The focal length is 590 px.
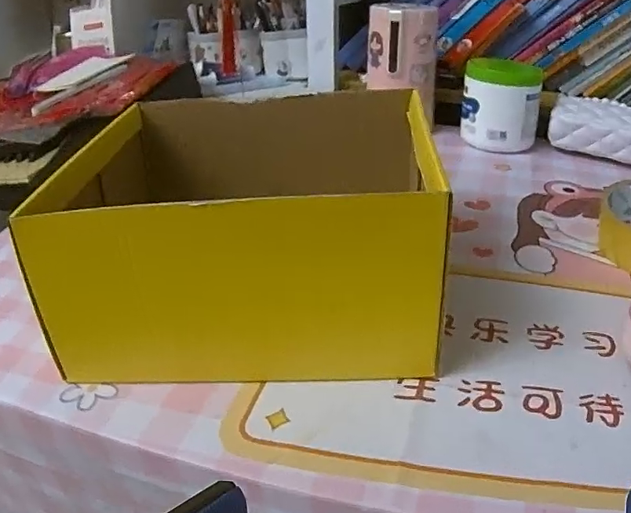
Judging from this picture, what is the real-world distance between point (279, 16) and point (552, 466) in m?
0.930

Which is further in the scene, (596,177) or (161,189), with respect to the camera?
(596,177)

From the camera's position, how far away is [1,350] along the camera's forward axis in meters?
0.403

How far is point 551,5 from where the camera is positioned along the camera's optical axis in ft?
2.412

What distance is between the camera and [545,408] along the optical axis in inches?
12.44

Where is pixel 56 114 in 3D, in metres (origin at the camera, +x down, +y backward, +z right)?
(-0.206, -0.757, -0.370)

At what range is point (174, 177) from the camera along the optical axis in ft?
1.698

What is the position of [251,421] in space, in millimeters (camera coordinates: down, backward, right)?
(93, -327, -39)

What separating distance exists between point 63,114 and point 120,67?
17.1cm

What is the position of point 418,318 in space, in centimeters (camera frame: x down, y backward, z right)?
(3.5, -32.4, 5.8)

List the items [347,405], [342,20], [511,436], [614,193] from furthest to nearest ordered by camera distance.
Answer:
[342,20]
[614,193]
[347,405]
[511,436]

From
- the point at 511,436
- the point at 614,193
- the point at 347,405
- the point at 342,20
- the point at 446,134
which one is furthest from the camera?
the point at 342,20

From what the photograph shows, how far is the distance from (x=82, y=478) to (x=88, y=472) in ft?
0.047

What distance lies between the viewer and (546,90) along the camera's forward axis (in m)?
0.803

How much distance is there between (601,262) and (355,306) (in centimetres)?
25.7

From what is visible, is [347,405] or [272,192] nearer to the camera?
[347,405]

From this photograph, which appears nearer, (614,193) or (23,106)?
(614,193)

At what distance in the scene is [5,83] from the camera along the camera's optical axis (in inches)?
36.90

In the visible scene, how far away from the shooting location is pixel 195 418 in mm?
333

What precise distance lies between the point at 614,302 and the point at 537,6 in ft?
1.734

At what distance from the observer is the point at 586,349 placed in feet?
1.179

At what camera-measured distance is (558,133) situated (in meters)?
0.669

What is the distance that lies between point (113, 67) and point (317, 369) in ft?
2.430
